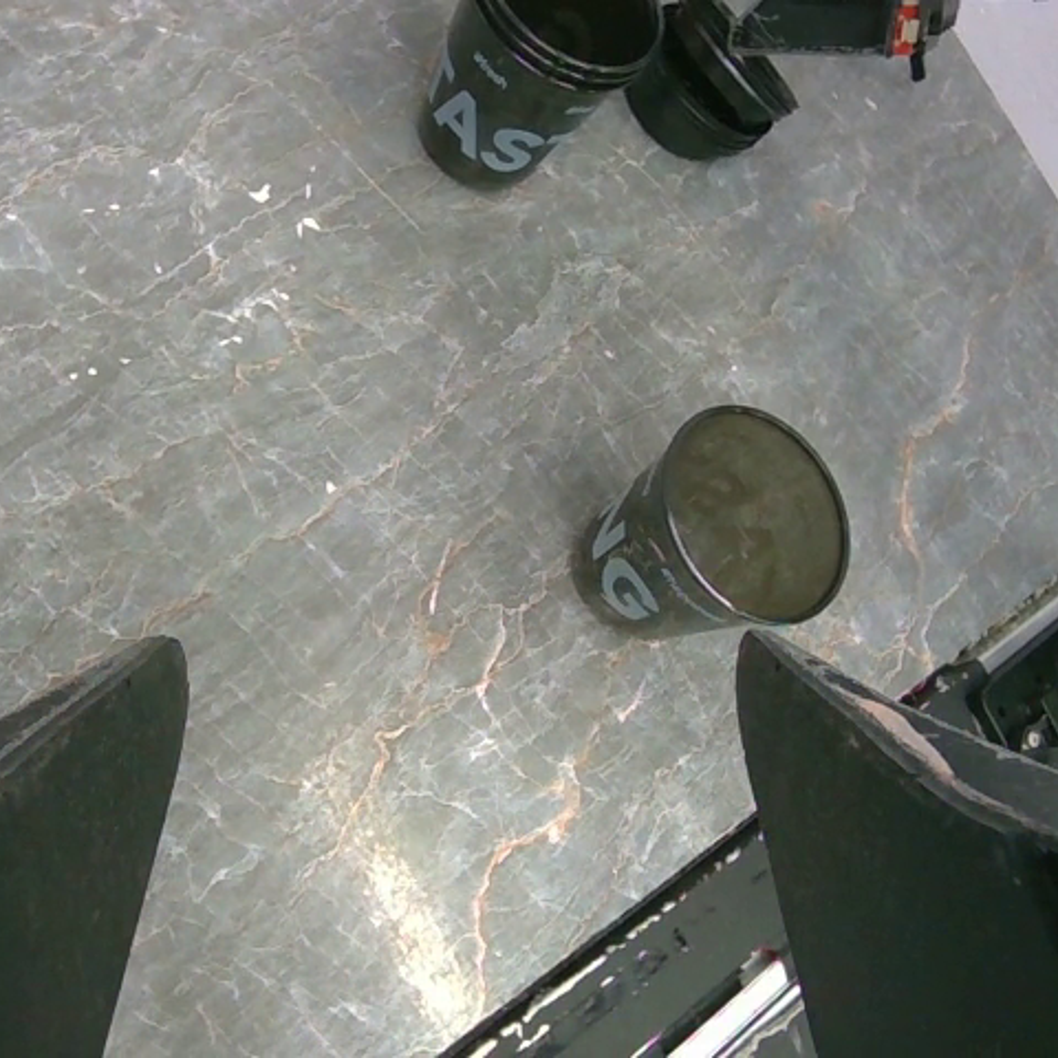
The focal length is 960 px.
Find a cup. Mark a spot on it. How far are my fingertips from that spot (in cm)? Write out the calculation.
Where the fingertips would meet: pixel (456, 651), depth ≈ 14.9 cm
Cup: pixel (717, 549), depth ≈ 34.8 cm
Ahead = object depth - fingertip depth = 34.8 - 14.9 = 19.9 cm
Right of the fingertips ≈ 9.3 cm
Down from the fingertips ≈ -1.2 cm
Distance = √(ahead² + right² + down²) = √(19.9² + 9.3² + (-1.2)²) = 22.0 cm
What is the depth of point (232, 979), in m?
0.328
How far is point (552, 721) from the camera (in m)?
0.407
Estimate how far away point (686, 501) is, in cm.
34.9
